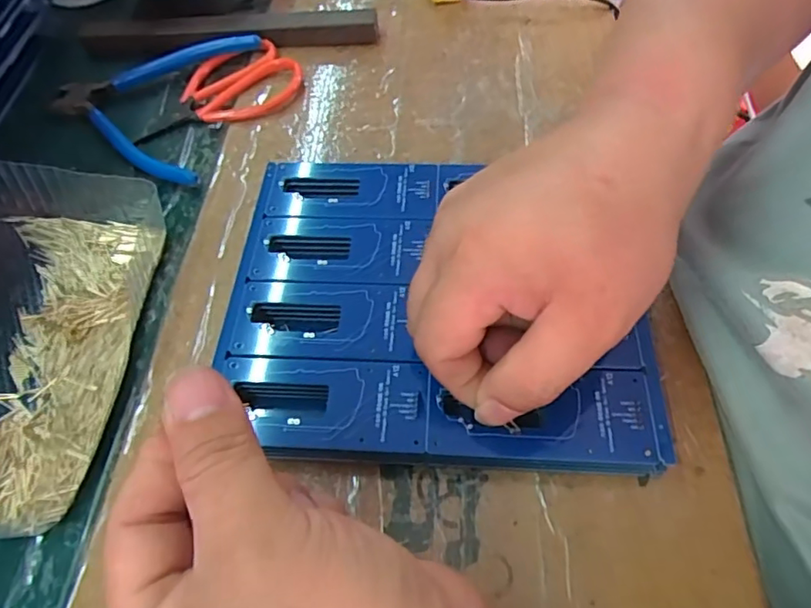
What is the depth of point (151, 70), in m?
0.36
